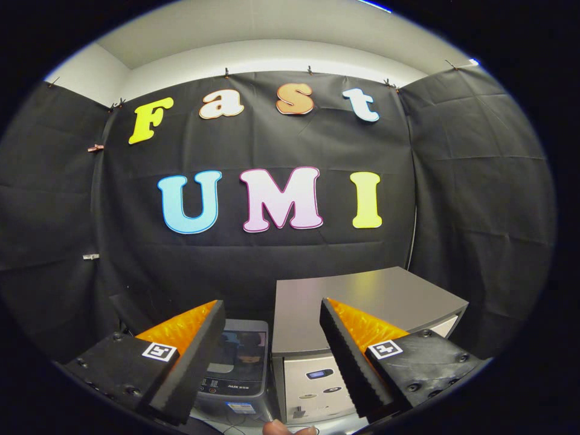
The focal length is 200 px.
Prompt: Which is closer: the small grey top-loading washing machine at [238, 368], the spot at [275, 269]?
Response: The small grey top-loading washing machine at [238, 368]

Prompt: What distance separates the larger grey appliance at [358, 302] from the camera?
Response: About 35 cm

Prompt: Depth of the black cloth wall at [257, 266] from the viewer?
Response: About 84 cm

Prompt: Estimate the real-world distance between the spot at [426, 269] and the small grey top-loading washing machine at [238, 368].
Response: About 94 cm

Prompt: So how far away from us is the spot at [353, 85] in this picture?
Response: About 92 cm

